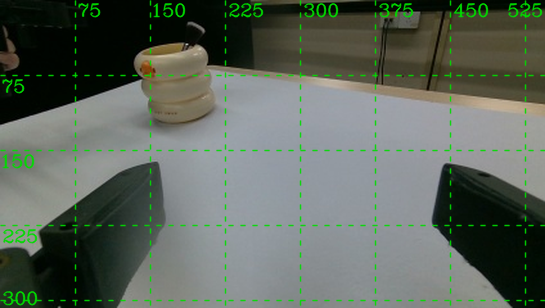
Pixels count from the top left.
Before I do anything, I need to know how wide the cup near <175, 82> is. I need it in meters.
about 0.098 metres
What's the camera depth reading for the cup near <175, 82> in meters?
about 0.378 metres
